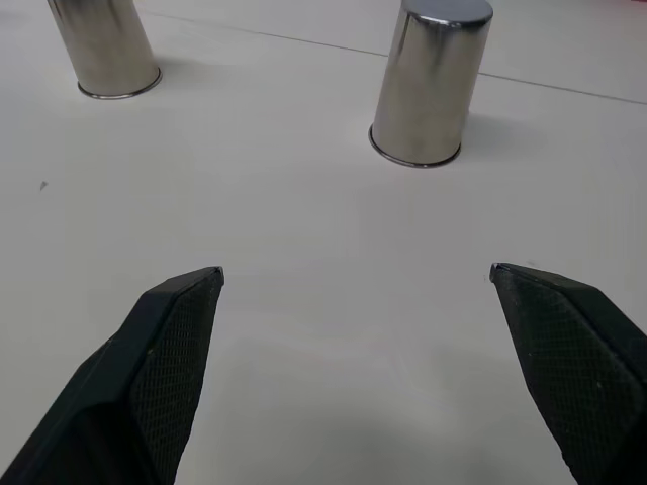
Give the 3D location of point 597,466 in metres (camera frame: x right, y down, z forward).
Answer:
(0.046, 0.037, 0.065)

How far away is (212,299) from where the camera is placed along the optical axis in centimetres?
9.8

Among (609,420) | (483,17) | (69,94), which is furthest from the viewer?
(69,94)

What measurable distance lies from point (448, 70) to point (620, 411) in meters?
0.183

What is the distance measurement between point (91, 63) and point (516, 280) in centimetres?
28.2

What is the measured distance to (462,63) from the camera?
0.200 m

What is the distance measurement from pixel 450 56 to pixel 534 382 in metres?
0.168

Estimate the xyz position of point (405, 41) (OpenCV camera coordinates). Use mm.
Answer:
(44, -101, 200)

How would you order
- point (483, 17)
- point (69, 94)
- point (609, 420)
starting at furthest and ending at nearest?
point (69, 94), point (483, 17), point (609, 420)

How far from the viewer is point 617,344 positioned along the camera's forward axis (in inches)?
2.49

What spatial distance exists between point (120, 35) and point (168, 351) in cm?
25.9

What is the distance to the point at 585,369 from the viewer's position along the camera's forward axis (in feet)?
0.222

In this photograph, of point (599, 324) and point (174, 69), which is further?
point (174, 69)

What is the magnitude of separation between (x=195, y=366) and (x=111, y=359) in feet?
0.071

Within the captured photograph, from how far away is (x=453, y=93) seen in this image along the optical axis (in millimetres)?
212

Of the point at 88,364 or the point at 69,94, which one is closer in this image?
the point at 88,364

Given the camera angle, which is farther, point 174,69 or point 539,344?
point 174,69

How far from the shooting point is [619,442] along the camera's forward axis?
0.199 ft

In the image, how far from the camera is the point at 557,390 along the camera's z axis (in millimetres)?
75

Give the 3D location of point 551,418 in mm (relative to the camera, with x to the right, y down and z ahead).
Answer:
(46, 35, 77)

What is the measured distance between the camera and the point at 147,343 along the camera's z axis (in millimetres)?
64

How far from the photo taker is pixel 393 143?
23.7 centimetres
